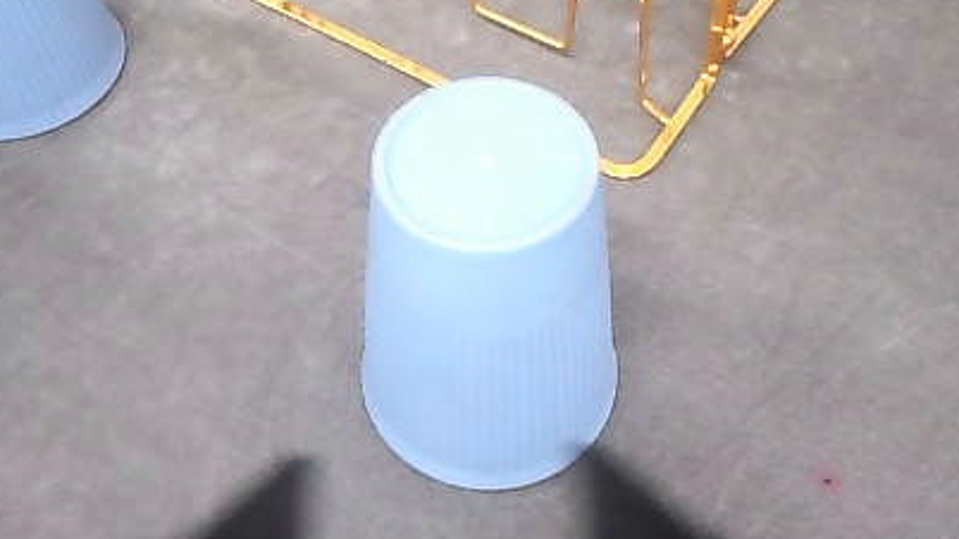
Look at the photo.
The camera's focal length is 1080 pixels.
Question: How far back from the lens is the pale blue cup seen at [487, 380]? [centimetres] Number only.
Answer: 28.6

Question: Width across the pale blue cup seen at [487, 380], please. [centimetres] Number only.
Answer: 6.5

